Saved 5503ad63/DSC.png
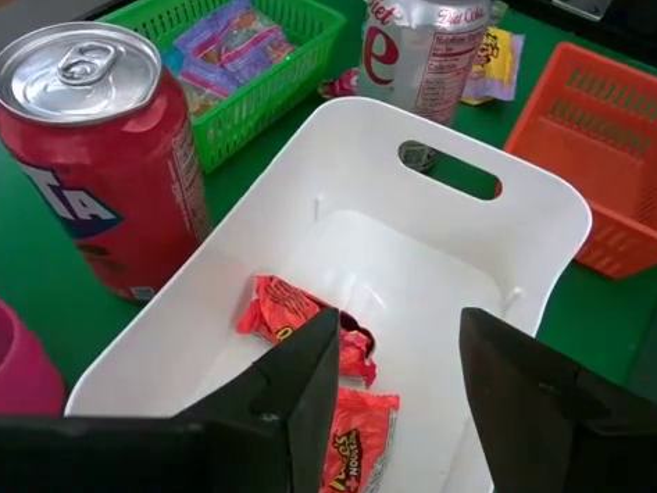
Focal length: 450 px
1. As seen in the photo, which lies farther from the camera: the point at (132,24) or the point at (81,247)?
point at (132,24)
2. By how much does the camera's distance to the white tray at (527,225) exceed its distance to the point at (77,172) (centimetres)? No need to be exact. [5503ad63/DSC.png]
7
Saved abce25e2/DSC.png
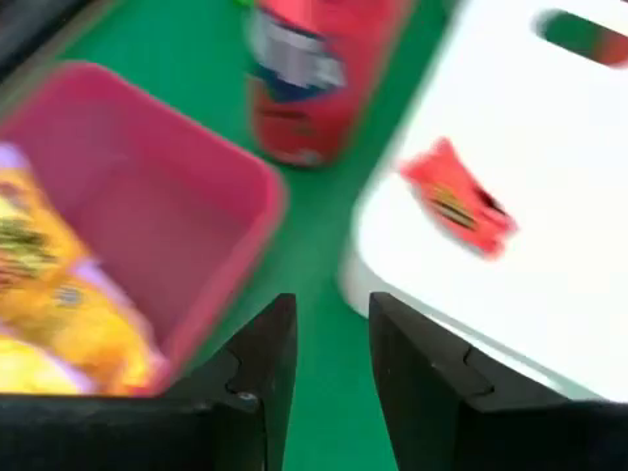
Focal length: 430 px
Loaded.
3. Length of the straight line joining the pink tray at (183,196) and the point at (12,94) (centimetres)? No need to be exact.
13
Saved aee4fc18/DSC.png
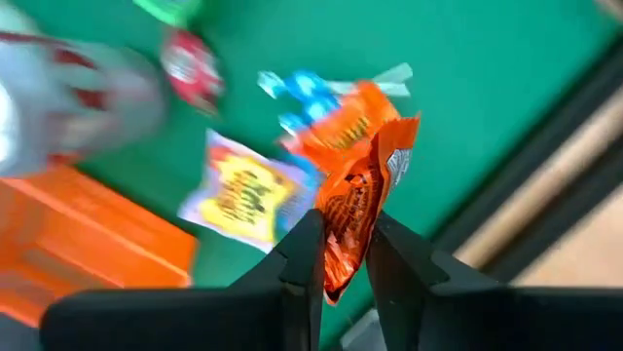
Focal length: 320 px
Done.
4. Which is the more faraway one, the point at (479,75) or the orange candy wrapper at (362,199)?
point at (479,75)
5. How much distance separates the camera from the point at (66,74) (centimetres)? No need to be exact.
14
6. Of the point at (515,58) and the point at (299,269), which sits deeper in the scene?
point at (515,58)
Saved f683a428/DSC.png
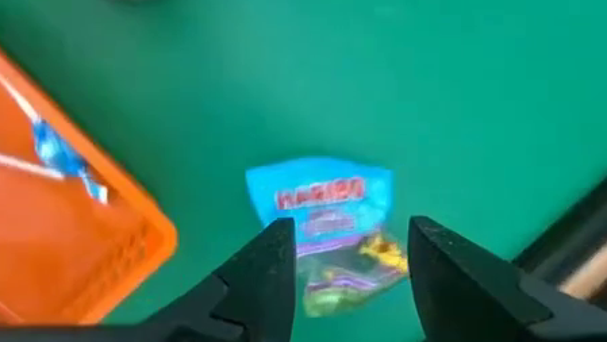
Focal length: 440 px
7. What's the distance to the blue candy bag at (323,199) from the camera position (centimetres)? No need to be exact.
22
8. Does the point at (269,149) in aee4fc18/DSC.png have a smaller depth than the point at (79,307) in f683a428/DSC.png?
nope
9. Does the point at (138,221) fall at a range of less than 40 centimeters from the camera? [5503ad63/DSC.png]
yep
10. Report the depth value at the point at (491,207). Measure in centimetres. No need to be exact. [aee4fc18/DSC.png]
24
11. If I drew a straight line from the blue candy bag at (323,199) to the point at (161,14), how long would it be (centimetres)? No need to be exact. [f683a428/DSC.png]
12
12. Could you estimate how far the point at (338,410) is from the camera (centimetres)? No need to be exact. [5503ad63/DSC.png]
20
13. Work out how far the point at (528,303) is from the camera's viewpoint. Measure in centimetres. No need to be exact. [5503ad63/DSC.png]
22
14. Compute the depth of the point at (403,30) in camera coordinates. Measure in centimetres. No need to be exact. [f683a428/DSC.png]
22
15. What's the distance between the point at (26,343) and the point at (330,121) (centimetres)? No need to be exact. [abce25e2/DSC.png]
17
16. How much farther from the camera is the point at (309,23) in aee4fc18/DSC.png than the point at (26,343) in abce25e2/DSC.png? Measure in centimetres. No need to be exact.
5
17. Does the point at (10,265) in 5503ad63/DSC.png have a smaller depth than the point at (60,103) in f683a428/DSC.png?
nope
